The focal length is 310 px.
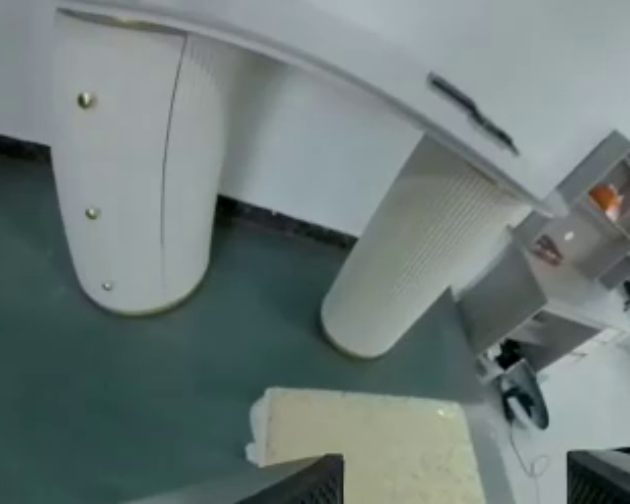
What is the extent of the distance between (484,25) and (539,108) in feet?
1.153

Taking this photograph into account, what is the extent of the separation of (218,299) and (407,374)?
0.715 metres

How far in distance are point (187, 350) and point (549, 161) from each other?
1428mm

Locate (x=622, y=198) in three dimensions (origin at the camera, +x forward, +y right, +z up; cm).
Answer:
(96.8, 138.5, 34.1)

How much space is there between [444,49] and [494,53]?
15.7 centimetres

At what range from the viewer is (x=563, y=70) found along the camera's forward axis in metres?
0.728

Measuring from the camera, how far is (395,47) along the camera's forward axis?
2.553ft

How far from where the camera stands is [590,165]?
89.3 centimetres

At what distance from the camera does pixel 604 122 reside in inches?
31.32

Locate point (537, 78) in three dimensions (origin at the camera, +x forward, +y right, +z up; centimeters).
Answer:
(77.4, 64.5, 61.0)

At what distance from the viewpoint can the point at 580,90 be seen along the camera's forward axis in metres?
0.753

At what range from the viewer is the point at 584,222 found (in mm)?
1122

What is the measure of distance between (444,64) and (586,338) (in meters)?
1.679

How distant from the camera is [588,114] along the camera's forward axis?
0.799m

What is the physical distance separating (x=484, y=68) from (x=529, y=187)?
571 mm

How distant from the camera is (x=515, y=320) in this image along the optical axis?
1.152 m

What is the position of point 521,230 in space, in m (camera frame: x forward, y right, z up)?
(1.207, 0.924, 0.134)

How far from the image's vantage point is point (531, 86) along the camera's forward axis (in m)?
0.799
